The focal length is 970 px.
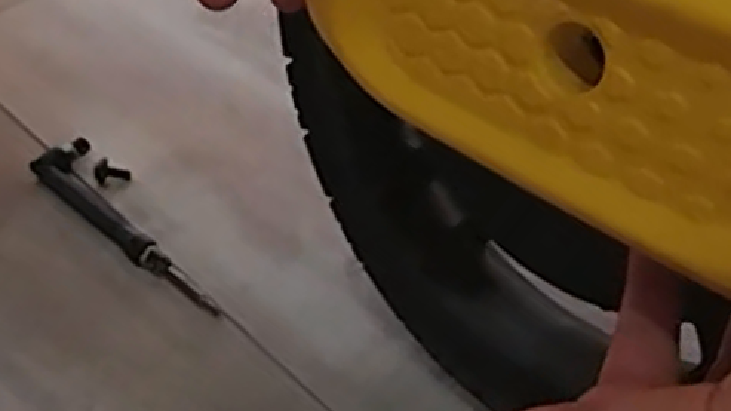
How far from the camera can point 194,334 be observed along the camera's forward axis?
1.543ft

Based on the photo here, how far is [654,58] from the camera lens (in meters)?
0.219

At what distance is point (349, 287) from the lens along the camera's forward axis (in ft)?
1.630

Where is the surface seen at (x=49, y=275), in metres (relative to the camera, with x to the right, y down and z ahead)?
(-0.161, 0.036, 0.491)

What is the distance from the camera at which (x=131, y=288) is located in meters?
0.490

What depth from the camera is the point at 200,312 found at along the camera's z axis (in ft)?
1.571

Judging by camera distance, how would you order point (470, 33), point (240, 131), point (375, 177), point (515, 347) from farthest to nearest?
point (240, 131)
point (375, 177)
point (515, 347)
point (470, 33)

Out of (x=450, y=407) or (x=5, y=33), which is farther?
(x=5, y=33)

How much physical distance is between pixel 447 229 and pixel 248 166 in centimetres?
14.9

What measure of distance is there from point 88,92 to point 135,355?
0.190 m

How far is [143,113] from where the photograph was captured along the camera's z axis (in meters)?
0.571

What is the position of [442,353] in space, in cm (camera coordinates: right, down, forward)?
(3.5, 6.8, 44.3)

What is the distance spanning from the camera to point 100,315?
0.477 m

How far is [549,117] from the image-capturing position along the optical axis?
0.799ft

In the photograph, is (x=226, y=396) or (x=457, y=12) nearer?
(x=457, y=12)

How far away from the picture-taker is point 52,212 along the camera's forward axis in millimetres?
520

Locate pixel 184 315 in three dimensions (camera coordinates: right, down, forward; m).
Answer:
(-0.090, 0.054, 0.479)

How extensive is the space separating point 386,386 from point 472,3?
25.0 cm

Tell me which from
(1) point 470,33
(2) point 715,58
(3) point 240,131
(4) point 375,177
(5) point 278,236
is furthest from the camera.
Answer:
(3) point 240,131

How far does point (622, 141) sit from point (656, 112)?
0.039 feet

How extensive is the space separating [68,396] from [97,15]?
0.297m

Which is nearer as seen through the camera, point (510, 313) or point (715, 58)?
point (715, 58)

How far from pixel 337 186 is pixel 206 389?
0.114 metres
